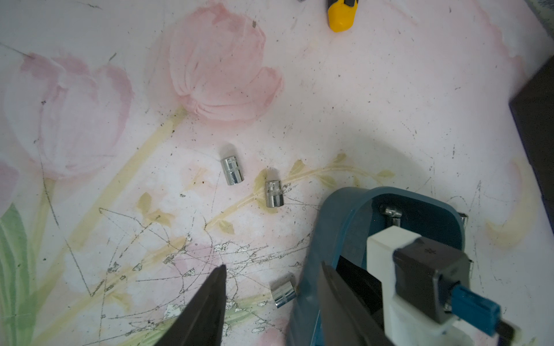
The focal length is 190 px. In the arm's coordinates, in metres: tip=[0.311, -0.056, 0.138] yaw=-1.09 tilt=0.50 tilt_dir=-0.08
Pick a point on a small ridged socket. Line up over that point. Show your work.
Small ridged socket: pixel (231, 171)
Going straight down, the gripper lands at: (241, 212)
Gap right in the picture ≈ -0.011 m
Gap up in the picture ≈ 0.044 m
Picture right, in the arm's axes = (cos(yaw), sin(yaw)) = (cos(-1.09), sin(-1.09)) = (0.462, -0.887)
Picture up, in the arm's axes = (-sin(yaw), cos(yaw)) = (0.887, 0.462)
Move = gap right × picture right + gap up × picture up = -0.011 × (0.462, -0.887) + 0.044 × (0.887, 0.462) = (0.034, 0.030) m
New position = tip + move = (0.311, -0.056) + (0.034, 0.030) = (0.345, -0.026) m
Length of the move = √(0.034² + 0.030²) = 0.045 m
Lined up before the move (within 0.02 m)? 0.045 ≥ 0.02, so no
